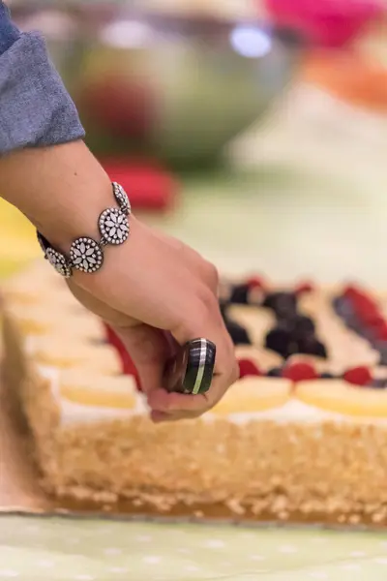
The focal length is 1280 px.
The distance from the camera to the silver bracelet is 76.2 cm.
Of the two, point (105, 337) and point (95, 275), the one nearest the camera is point (95, 275).
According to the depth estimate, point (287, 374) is 94.3 cm from the camera.
